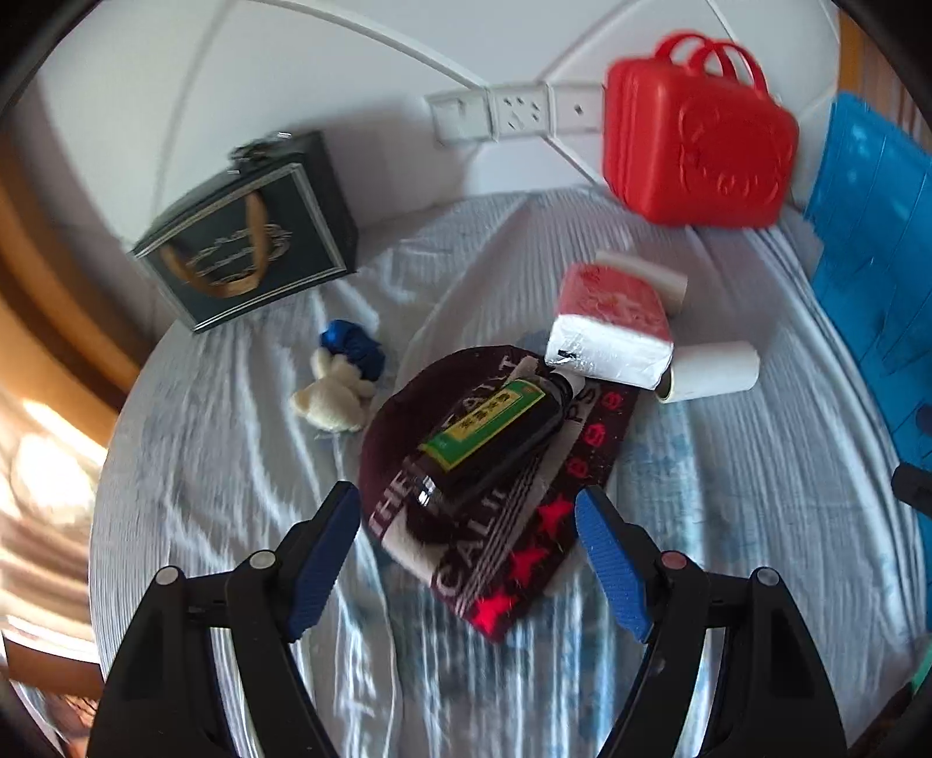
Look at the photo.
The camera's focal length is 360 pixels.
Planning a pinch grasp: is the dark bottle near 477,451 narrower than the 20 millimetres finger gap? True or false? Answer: False
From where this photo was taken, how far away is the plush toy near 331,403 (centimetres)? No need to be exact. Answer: 27 centimetres
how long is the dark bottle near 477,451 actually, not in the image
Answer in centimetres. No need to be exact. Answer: 15 centimetres
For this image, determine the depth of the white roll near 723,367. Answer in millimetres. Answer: 227 millimetres
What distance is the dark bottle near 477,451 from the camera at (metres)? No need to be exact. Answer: 0.20 metres
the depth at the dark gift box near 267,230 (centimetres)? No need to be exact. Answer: 32 centimetres
